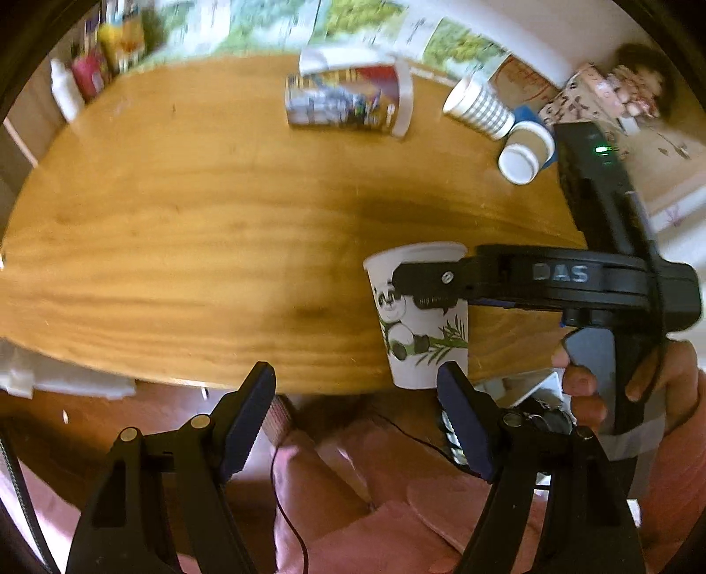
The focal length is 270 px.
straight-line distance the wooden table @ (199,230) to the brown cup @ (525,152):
36 centimeters
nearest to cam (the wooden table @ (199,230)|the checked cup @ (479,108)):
The wooden table
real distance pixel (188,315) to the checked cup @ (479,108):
40 centimeters
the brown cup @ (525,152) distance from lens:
25 centimeters
